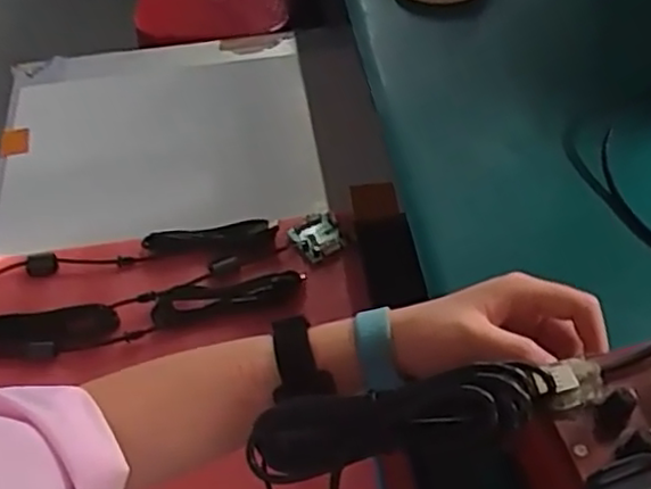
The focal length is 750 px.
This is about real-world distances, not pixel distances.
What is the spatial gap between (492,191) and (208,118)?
19.24 inches

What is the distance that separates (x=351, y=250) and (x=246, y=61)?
37.6cm

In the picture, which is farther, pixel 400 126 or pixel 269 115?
pixel 269 115

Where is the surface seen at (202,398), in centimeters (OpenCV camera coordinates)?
(-7.1, 8.9, 43.3)

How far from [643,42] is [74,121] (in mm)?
706

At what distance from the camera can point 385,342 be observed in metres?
0.43

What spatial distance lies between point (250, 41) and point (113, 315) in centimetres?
49.2

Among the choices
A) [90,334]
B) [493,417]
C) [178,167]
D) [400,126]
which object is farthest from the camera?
[178,167]

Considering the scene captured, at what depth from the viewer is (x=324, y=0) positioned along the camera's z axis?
122.3 centimetres

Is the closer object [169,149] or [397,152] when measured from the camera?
[397,152]

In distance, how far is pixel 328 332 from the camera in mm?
443

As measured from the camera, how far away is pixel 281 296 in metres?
0.77

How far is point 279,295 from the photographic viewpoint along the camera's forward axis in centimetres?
76.6

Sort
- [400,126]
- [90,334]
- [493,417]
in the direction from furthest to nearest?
[90,334]
[400,126]
[493,417]

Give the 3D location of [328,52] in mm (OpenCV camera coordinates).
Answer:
(4, -273, 1078)

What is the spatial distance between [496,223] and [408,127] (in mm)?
123

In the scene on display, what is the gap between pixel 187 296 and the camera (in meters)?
0.76

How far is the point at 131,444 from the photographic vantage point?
1.420 ft

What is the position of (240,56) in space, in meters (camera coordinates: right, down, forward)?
(-0.118, -0.263, 1.058)

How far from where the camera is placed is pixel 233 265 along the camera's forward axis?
2.567 ft

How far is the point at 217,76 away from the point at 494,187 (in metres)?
0.51

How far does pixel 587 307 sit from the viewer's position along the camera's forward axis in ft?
1.34
